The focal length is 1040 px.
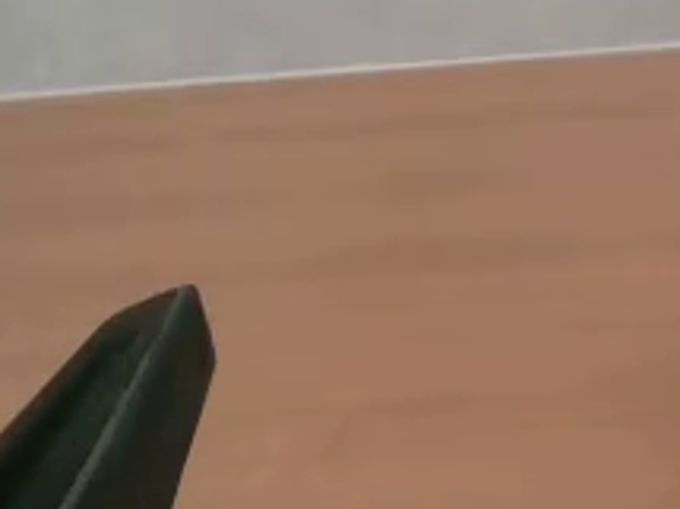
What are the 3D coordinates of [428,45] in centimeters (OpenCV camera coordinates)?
(7.9, -17.7, 90.6)

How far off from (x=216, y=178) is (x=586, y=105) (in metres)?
0.283

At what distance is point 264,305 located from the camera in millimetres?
594

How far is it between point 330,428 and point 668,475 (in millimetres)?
159

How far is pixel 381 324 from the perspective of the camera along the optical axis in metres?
0.559

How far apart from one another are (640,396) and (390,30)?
20.03 inches

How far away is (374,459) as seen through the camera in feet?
1.515

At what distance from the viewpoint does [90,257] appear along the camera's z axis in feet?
2.208

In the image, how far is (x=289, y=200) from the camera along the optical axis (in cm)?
70.9

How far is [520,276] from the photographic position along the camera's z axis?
582 millimetres

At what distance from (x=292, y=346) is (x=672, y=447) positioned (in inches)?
8.23

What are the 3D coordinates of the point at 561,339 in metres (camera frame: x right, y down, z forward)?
(0.114, 0.044, 0.522)

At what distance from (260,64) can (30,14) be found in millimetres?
186

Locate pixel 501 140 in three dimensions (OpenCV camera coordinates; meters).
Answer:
(0.118, -0.081, 0.752)

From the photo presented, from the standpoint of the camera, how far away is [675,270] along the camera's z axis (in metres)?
0.565

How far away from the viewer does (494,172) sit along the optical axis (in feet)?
2.312

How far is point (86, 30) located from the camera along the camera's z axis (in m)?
0.921

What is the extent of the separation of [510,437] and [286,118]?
1.431 ft
